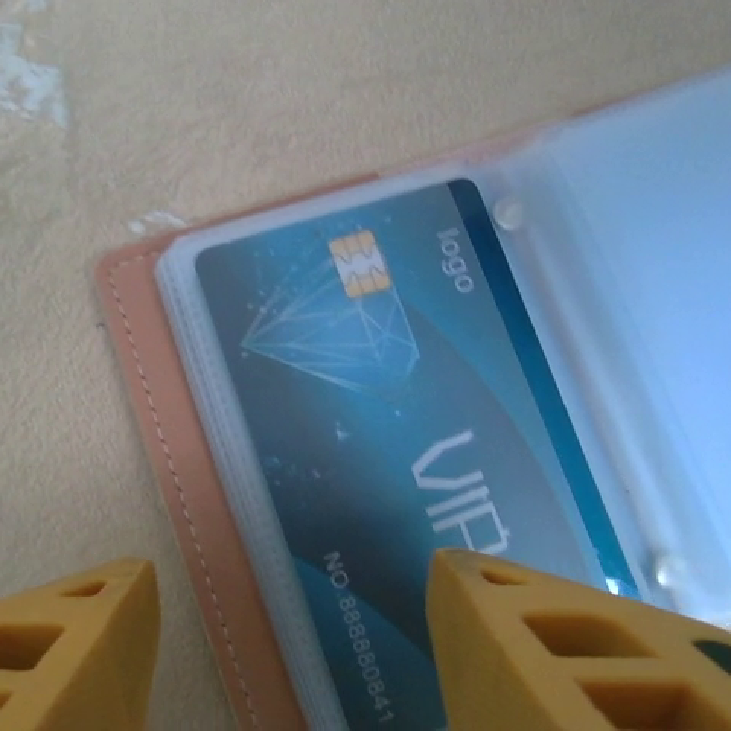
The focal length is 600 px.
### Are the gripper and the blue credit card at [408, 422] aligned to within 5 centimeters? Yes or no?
Yes.

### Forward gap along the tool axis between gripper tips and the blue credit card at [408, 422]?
Roughly 0.7 inches.

